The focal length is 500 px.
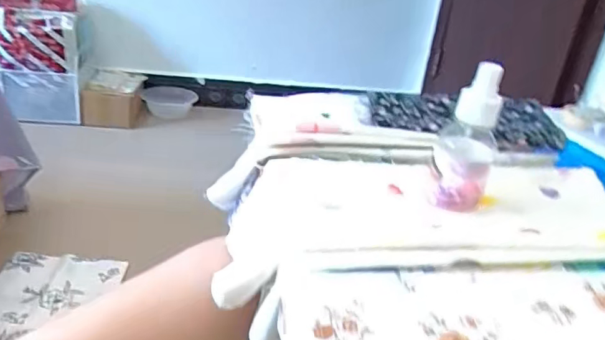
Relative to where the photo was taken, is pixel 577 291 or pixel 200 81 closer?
pixel 577 291

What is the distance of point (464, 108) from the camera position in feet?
1.25

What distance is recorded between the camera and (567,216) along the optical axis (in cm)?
42.1

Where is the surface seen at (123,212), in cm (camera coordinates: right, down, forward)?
(-53.4, 12.5, 148.4)

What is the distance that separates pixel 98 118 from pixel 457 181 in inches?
70.56

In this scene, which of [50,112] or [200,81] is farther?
[200,81]

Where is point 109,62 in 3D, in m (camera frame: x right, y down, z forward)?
(-0.749, -0.416, 1.930)

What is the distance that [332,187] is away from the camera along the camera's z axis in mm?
397

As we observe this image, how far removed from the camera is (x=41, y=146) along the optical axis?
1.77m

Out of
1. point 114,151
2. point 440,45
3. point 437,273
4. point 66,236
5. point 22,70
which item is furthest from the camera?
point 440,45

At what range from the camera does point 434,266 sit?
1.099 ft

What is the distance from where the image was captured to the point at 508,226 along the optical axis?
39.2 centimetres

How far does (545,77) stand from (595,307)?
43.13 inches

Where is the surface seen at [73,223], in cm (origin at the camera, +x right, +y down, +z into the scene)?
(-65.5, 15.2, 142.1)

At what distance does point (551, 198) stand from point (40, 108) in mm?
1701

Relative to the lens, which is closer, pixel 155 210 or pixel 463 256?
pixel 463 256

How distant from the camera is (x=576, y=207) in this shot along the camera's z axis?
435 millimetres

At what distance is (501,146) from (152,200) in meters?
1.21

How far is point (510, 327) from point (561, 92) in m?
1.12

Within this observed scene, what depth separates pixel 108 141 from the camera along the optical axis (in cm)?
180.4

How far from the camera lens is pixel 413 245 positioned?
35.4 cm

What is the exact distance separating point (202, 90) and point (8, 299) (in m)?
1.25

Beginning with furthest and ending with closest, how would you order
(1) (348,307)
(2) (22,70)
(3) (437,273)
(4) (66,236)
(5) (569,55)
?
(2) (22,70) > (4) (66,236) > (5) (569,55) > (3) (437,273) > (1) (348,307)
